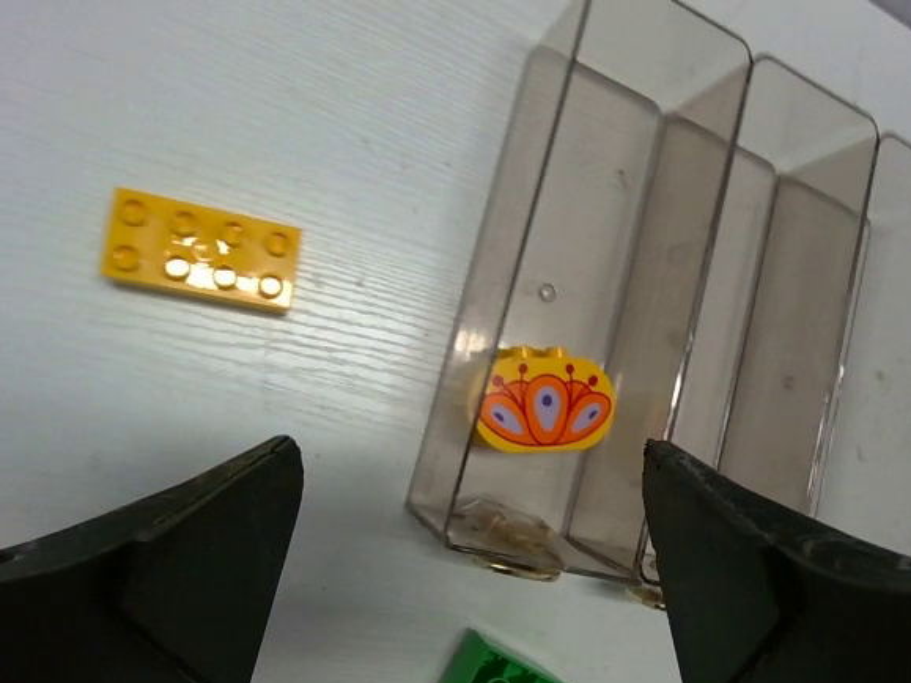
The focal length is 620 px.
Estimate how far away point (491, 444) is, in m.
0.243
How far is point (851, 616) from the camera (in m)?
0.062
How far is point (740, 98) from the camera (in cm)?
25.4
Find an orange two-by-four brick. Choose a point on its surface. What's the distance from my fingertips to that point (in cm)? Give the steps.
Where the fingertips would meet: at (469, 453), depth ≈ 14.9 cm
Orange two-by-four brick: at (169, 244), depth ≈ 21.5 cm
Ahead = object depth − fingertip depth = 21.5 − 14.9 = 6.6 cm
Right of the fingertips ≈ -10.8 cm
Down from the fingertips ≈ -6.6 cm
Total distance = √(ahead² + right² + down²) = √(6.6² + (-10.8)² + (-6.6)²) = 14.3 cm
